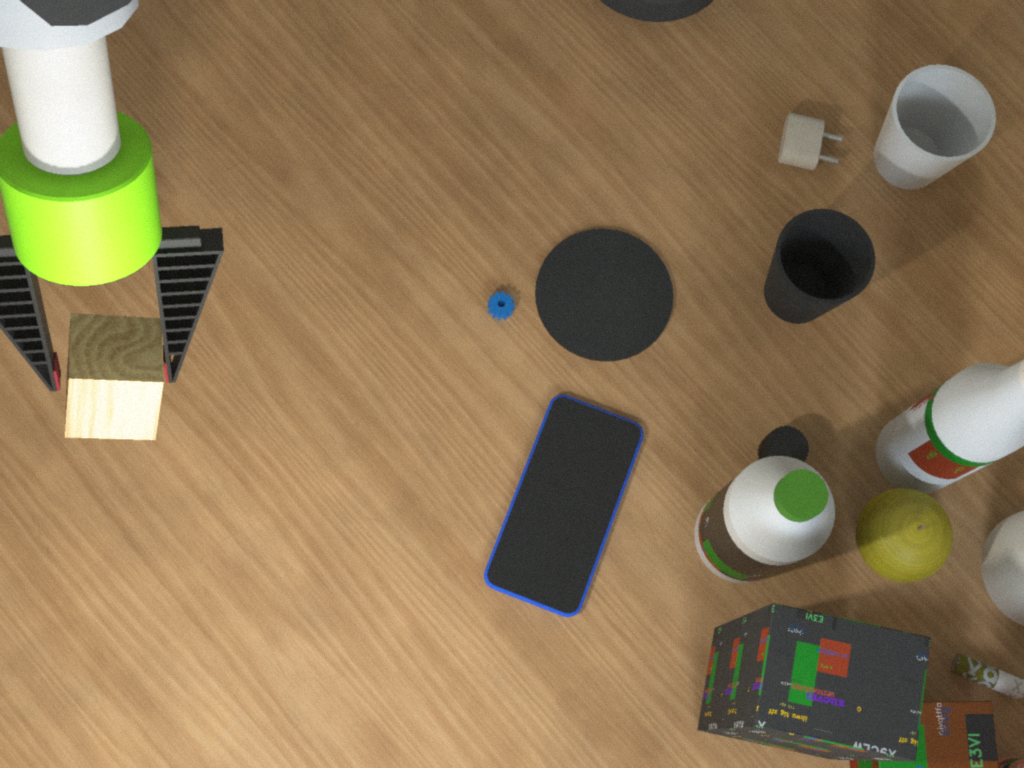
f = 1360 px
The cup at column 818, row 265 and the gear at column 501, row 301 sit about 23.8 centimetres from each other.
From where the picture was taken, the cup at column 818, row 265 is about 101.4 centimetres away.
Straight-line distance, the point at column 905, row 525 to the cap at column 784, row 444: 10.1 centimetres.
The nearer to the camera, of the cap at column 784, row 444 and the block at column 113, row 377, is the block.
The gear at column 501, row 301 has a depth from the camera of 99.7 centimetres.
